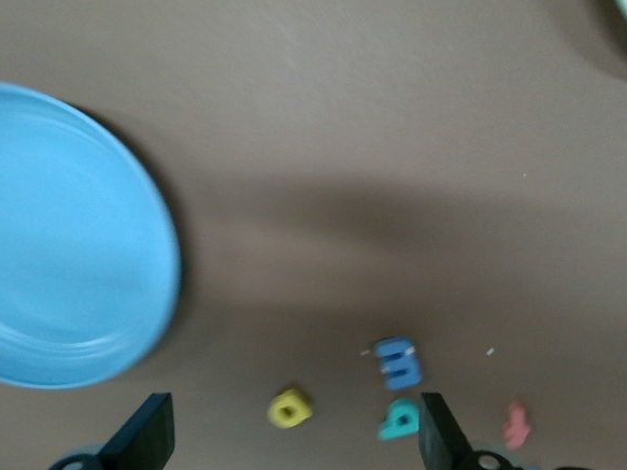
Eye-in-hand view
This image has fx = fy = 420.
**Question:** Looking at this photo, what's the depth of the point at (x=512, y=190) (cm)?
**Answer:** Maybe 26cm.

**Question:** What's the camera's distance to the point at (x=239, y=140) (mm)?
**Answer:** The point at (x=239, y=140) sits about 263mm away.

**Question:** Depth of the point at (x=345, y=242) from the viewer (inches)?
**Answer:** 11in, roughly.

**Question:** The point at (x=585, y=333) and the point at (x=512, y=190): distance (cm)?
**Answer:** It's about 12cm.

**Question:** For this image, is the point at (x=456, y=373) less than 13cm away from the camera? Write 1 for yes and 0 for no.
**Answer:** 0

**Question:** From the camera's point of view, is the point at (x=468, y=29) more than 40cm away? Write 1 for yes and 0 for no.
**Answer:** 0

